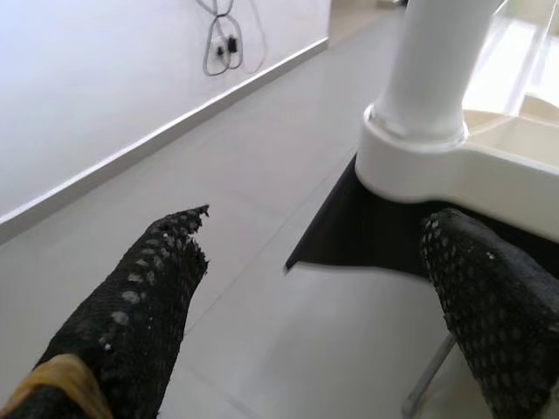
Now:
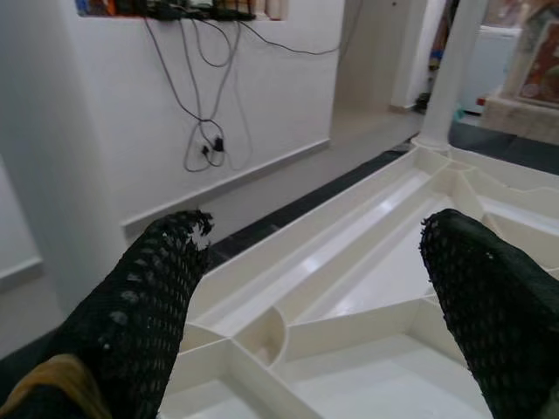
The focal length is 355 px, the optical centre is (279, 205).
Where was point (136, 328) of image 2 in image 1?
on the gripper
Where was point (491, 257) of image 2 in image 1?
on the gripper
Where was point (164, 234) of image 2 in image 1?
on the gripper
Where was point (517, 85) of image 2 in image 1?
out of view
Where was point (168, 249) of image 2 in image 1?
on the gripper
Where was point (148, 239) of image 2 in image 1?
on the gripper
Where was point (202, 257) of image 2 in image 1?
on the gripper
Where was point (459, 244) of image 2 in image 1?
on the gripper
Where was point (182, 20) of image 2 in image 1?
out of view
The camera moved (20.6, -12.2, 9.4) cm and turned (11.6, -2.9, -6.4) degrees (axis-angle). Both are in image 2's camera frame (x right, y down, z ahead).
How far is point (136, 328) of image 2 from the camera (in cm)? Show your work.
In image 1: it moves with the camera, so can't triangulate
Estimated depth ~ 6.3 cm
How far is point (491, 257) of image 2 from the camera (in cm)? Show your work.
In image 1: it moves with the camera, so can't triangulate
Estimated depth ~ 7.2 cm
